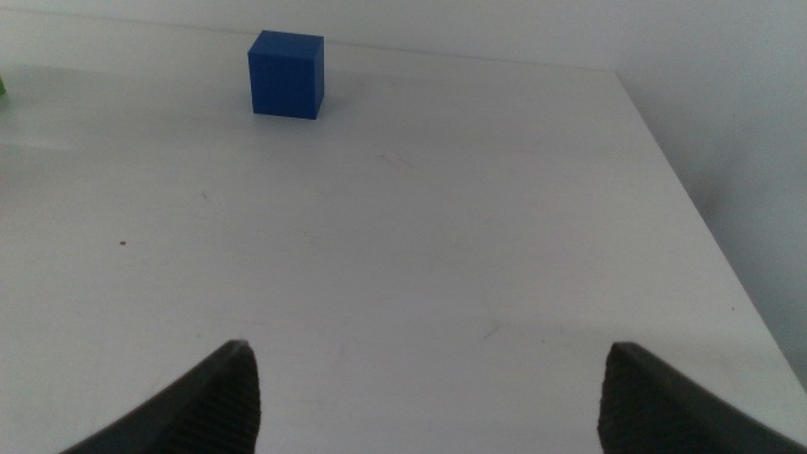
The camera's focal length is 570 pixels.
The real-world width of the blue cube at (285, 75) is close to 58 mm.
